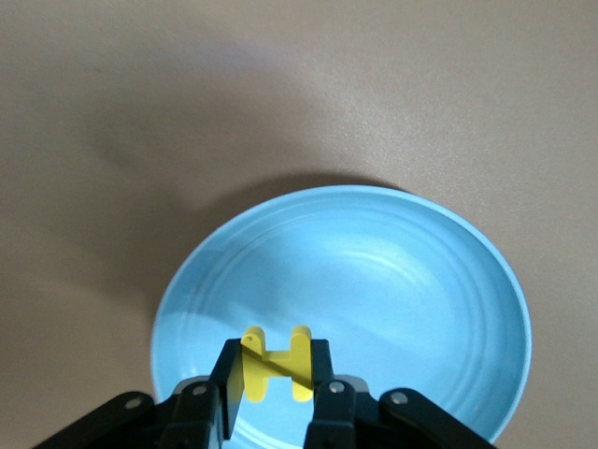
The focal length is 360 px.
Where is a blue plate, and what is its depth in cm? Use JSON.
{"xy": [416, 301], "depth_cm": 19.9}
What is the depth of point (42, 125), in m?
0.173
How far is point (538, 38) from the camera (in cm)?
16.8
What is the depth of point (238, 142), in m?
0.178
